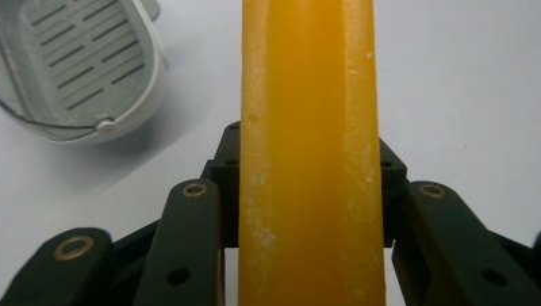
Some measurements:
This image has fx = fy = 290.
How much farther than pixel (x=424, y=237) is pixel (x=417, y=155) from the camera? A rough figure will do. ~157 mm
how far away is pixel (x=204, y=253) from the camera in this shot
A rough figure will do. ~57 mm
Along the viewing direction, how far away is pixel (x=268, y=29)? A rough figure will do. ~75 mm
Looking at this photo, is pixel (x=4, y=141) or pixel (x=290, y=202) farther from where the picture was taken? Pixel (x=4, y=141)
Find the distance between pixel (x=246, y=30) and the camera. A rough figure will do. ~77 mm
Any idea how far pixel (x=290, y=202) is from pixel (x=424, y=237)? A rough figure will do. ~31 mm
